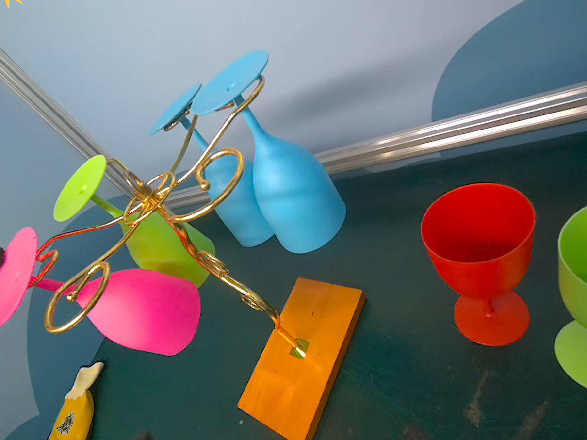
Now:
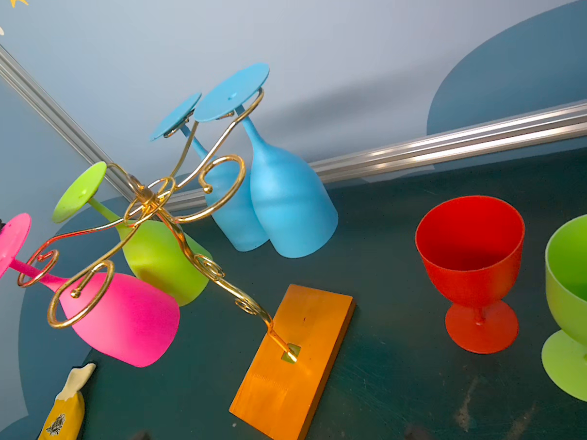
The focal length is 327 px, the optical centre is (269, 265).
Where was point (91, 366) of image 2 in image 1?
[99, 365]
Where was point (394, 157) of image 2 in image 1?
[400, 145]
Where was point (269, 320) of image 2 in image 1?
[275, 316]
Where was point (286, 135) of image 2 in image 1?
[289, 125]
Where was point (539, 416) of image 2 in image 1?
[553, 410]
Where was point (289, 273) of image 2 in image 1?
[297, 267]
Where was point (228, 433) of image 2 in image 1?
[235, 430]
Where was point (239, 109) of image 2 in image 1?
[238, 99]
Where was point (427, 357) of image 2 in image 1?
[436, 350]
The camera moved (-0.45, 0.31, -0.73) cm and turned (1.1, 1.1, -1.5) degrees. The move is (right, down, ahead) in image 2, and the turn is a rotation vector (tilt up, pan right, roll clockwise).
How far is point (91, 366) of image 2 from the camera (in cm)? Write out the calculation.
Match in image 1: (99, 365)
Lens distortion: small, but non-square pixels can throw off triangulation
Depth ≈ 74.7 cm
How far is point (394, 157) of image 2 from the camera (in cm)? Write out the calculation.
Match in image 1: (400, 145)
Lens distortion: small, but non-square pixels can throw off triangulation
Depth ≈ 55.9 cm
